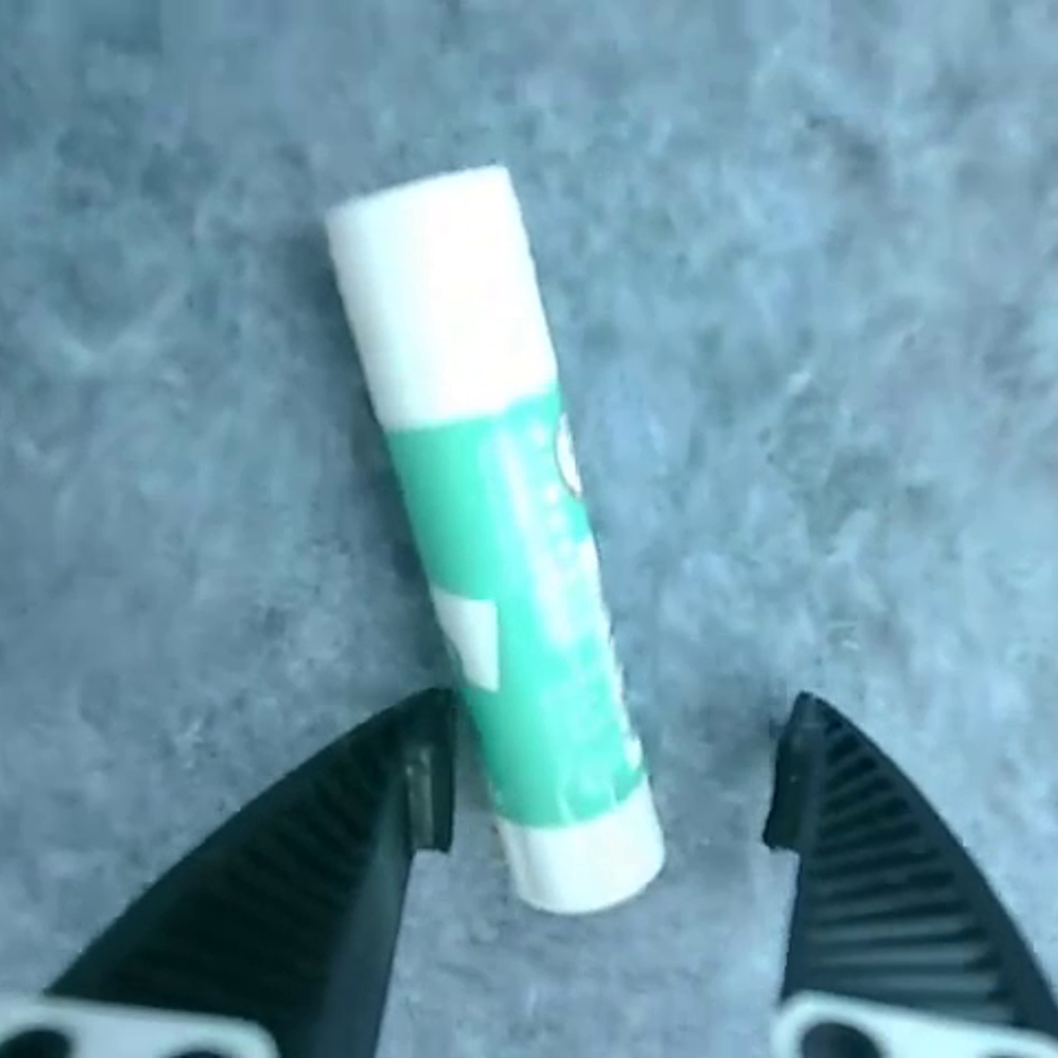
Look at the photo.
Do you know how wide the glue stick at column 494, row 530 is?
2.0cm.
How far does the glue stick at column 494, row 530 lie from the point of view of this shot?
10.6cm.
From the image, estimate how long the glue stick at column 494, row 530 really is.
8.5cm.
